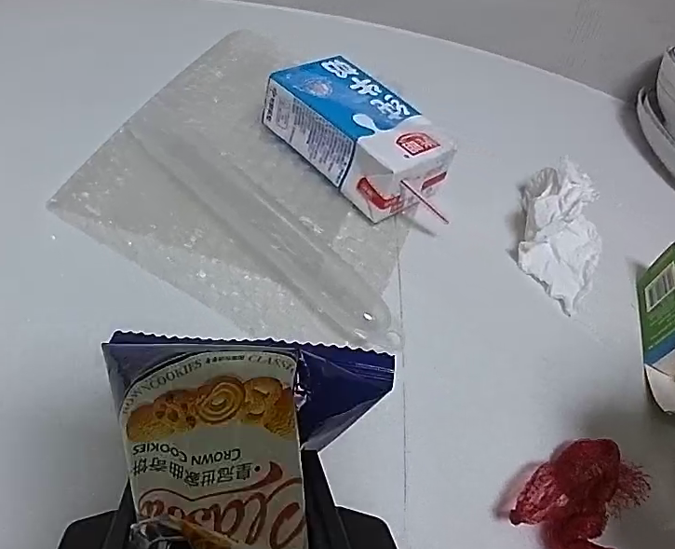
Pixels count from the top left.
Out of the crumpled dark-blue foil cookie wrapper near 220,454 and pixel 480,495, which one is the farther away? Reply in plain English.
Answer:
Seen from the camera, of the crumpled dark-blue foil cookie wrapper near 220,454 and pixel 480,495 the further one is pixel 480,495.
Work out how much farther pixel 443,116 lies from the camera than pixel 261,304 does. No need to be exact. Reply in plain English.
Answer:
Subtracting the depth of pixel 261,304 from that of pixel 443,116 gives 16 cm.
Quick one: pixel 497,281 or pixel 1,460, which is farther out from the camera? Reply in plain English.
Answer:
Depth comparison of pixel 1,460 and pixel 497,281: the farther is pixel 497,281.
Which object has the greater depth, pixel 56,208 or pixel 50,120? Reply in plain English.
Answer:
Of pixel 56,208 and pixel 50,120, the camera is farther from pixel 50,120.
